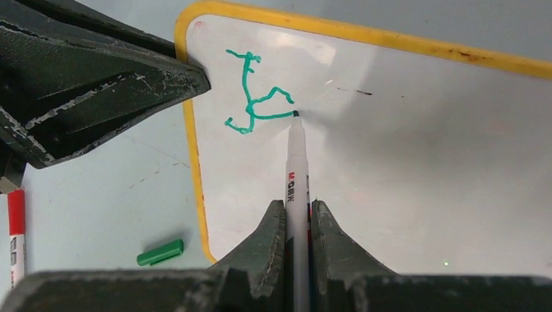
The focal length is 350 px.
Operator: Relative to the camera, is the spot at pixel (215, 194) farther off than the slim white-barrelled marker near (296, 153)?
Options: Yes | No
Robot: Yes
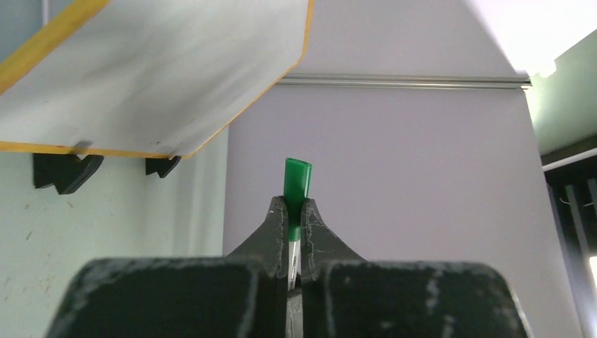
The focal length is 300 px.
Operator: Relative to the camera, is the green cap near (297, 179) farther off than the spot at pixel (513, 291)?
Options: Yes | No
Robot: No
